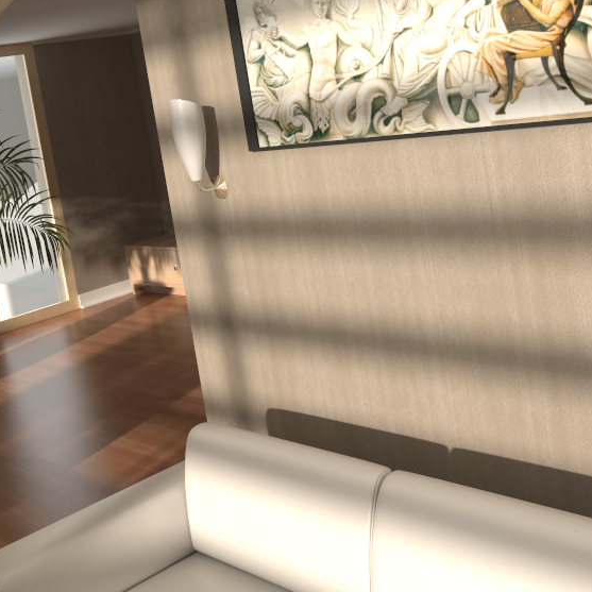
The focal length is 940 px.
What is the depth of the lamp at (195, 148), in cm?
309.2
